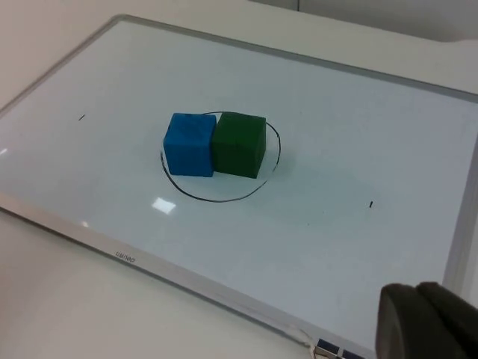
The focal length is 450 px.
Query: For a 70mm opening, is the blue cube at pixel (187, 142) narrow enough? Yes or no?
Result: yes
Query: In this picture, how far from the camera is the blue cube at pixel (187, 142) (millimeters)? Reply in plain English.
Result: The camera's distance to the blue cube at pixel (187, 142) comes out to 470mm.
Query: How far off is the green cube at pixel (237, 143) from whoever took this picture (millimeters)? Reply in plain English.
Result: The green cube at pixel (237, 143) sits 464mm from the camera.
